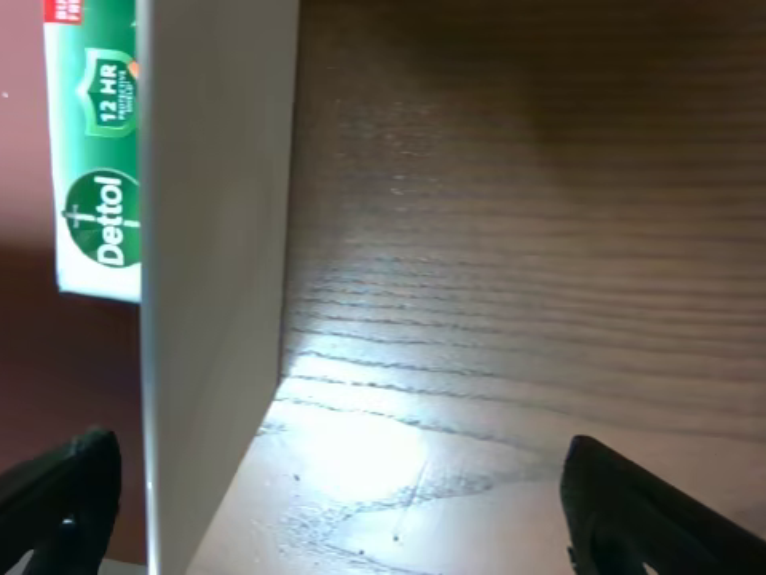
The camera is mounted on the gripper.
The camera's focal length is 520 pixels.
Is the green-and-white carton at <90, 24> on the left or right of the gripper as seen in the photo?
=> I'd say left.
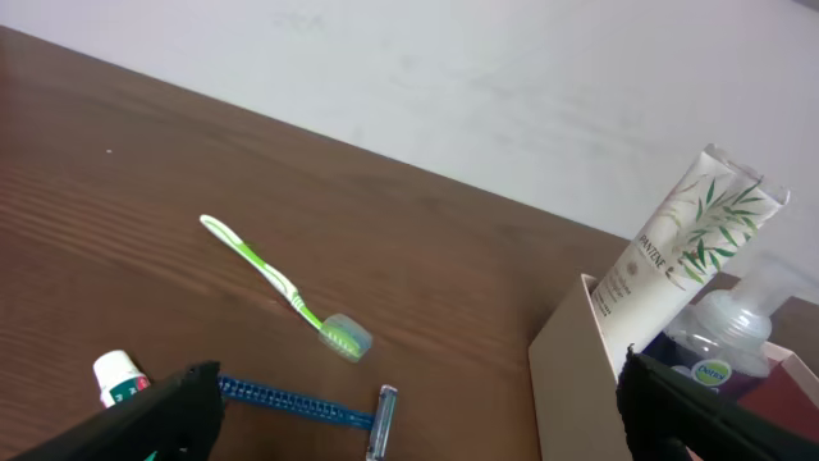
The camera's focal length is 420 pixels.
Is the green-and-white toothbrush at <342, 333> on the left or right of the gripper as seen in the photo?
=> I'd say left.
